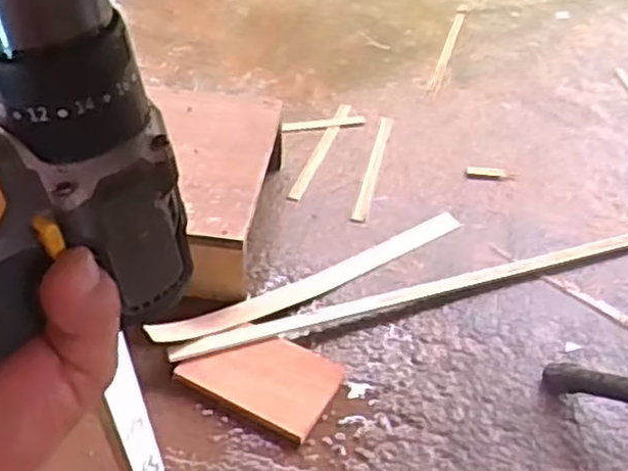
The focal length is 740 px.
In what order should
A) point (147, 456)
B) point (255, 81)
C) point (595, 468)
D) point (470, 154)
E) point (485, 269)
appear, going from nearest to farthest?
point (147, 456) → point (595, 468) → point (485, 269) → point (470, 154) → point (255, 81)

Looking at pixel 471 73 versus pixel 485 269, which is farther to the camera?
pixel 471 73

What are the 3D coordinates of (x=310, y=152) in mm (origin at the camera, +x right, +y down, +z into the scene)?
(-6, -155, 1387)

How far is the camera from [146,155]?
0.251 metres

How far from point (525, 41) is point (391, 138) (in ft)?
1.728

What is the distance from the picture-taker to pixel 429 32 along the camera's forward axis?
1.735 metres

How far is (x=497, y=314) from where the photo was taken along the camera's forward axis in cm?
109.8

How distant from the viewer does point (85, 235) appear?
24.8cm

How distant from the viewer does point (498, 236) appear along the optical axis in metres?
1.211

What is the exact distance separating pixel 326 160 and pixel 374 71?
1.134 feet

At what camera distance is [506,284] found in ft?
3.754

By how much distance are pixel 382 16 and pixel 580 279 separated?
2.971 feet

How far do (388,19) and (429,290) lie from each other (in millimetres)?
879

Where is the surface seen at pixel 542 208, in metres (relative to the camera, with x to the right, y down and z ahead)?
(0.386, -0.045, 1.254)

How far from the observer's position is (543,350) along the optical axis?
1.031 metres

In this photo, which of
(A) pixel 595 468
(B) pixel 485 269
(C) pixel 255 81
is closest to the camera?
(A) pixel 595 468

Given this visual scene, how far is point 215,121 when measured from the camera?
1.179 meters

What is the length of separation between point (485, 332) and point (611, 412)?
0.194m

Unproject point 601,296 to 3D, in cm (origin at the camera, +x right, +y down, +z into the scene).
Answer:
(43.1, 9.2, 111.6)

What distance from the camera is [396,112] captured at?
4.871 feet

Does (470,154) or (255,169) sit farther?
(470,154)

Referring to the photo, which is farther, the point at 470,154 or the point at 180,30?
the point at 180,30

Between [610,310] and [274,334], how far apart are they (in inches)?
19.47
